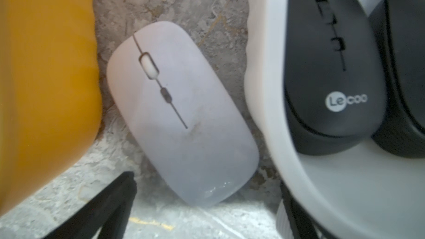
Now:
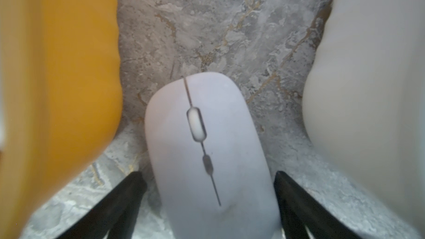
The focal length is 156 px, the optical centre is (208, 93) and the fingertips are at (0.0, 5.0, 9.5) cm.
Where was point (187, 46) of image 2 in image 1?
[136, 3]
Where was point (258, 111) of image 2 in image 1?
[211, 52]
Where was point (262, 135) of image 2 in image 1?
[218, 72]
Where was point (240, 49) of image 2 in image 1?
out of view
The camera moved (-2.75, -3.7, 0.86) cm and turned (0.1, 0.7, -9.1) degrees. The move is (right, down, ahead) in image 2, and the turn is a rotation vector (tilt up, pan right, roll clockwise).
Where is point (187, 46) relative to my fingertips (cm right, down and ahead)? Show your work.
In image 1: (136, 3)
Lens distortion: small
Without the rotation = (136, 3) rotated by (-0.1, -0.7, 9.1) degrees = (149, -8)
Parallax in y = -8 - 46 = -54 px
Pixels from centre = -8 - 93 = -101 px
Depth = (focal length × move down - pixels from centre × move ahead) / parallax = (156 × (-3.7) - (-101) × 0.86) / (-54) = (-577.2 - (-86.86)) / (-54) = -490.34 / (-54) = 9.1 cm
Right of the camera = (x - centre x) × depth / focal length = (187 - 208) × 9.1 / 156 = -1.2 cm
Down from the camera = (y - centre y) × depth / focal length = (46 - 93) × 9.1 / 156 = -2.7 cm
Offset = (right, down, depth) - fingertips = (-1.2, -2.7, 9.1) - (0.0, 5.0, 9.5) = (-1.2, -7.7, -0.4) cm
Would the fingertips close on that exact spot? no
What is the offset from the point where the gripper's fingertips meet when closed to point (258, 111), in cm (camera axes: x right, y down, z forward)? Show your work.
In image 1: (211, 52)
Lens distortion: small
Without the rotation = (211, 52) rotated by (-0.1, -0.7, 9.1) degrees = (216, 53)
Parallax in y = 53 - 111 = -58 px
Pixels from centre = 53 - 93 = -40 px
Depth = (focal length × move down - pixels from centre × move ahead) / parallax = (156 × (-3.7) - (-40) × 0.86) / (-58) = (-577.2 - (-34.4)) / (-58) = -542.8 / (-58) = 9.4 cm
Right of the camera = (x - centre x) × depth / focal length = (258 - 208) × 9.4 / 156 = 3.0 cm
Down from the camera = (y - centre y) × depth / focal length = (111 - 93) × 9.4 / 156 = 1.1 cm
Offset = (right, down, depth) - fingertips = (3.0, 1.1, 9.4) - (0.0, 5.0, 9.5) = (3.0, -3.9, -0.1) cm
Would the fingertips close on that exact spot? no
